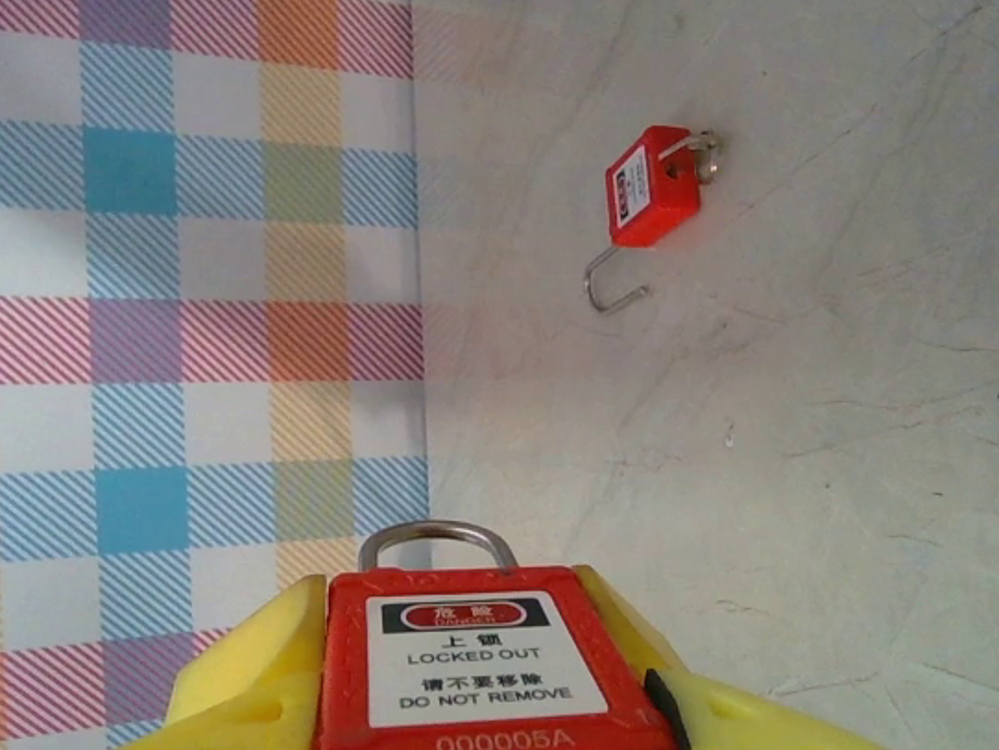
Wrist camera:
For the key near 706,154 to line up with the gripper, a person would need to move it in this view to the left.
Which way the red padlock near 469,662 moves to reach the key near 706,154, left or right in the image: right.
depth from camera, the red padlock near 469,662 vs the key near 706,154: closer
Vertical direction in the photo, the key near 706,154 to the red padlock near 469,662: down.
